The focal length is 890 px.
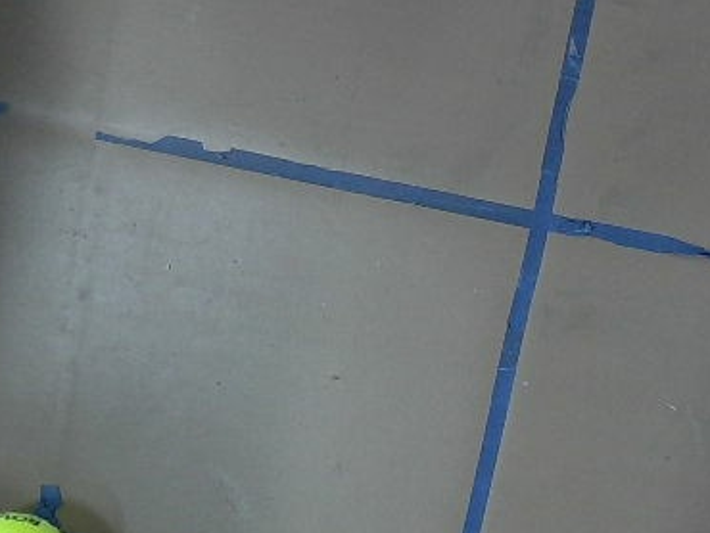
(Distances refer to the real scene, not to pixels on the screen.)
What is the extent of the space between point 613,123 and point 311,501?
271 mm

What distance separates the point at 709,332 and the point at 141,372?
0.32 m

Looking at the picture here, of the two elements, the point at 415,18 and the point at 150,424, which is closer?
the point at 415,18

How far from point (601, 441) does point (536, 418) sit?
39mm

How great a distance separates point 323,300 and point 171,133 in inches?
4.85

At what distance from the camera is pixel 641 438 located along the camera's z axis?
47.7 centimetres

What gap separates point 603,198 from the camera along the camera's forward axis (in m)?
0.47

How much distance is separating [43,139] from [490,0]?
0.844ft

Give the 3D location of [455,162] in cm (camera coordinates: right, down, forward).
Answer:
(5.5, -5.7, 48.1)

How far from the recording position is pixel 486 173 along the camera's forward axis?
18.86 inches

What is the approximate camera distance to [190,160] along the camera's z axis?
50.5 centimetres

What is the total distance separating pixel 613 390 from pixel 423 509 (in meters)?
0.13

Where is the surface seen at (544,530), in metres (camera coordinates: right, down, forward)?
(0.107, 0.150, 0.490)

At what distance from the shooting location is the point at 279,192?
0.50 meters

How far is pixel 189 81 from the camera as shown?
0.50 m

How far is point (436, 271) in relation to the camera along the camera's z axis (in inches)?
19.20

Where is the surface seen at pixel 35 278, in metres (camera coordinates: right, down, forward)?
(-0.180, 0.008, 0.526)

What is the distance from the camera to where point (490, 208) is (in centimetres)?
48.0

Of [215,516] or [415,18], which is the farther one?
[215,516]

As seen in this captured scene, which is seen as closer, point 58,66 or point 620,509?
point 620,509

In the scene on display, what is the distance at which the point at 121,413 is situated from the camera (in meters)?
0.52
